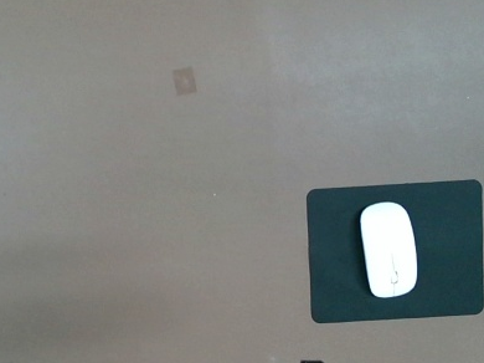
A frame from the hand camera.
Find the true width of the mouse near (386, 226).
6.0 centimetres.
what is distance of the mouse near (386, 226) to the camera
55.5 centimetres.
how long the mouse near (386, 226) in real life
11.1 centimetres.
